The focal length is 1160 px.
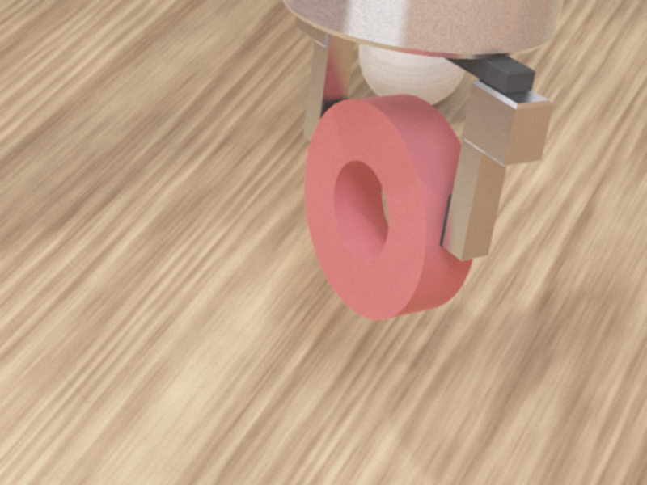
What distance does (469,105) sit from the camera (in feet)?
1.032

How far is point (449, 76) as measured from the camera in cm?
56.6

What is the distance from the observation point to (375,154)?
0.352 meters

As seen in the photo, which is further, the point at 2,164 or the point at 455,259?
the point at 2,164

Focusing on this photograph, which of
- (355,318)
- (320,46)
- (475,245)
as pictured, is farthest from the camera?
(355,318)

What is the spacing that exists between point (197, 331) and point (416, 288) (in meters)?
0.167

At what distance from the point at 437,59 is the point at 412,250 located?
235mm

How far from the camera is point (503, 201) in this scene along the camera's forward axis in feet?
1.783

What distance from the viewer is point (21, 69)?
2.054ft

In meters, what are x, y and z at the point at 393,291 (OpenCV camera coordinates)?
(0.021, 0.015, 0.355)

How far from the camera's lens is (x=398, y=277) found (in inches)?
13.86

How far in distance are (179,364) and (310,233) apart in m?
0.112

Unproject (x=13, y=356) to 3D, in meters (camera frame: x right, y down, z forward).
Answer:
(-0.129, 0.048, 0.481)

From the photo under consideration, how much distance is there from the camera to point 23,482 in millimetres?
436

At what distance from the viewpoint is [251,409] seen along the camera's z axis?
459 mm

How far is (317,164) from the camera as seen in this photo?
38.4cm

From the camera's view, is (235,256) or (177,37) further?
(177,37)

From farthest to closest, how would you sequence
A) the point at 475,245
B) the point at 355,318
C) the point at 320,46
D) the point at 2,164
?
the point at 2,164 → the point at 355,318 → the point at 320,46 → the point at 475,245

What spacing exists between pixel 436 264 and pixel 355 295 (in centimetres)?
4.1

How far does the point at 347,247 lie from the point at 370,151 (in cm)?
3.6

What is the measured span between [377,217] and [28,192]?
23.2 cm

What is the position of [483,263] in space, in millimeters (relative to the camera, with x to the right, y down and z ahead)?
(71, 9, 515)
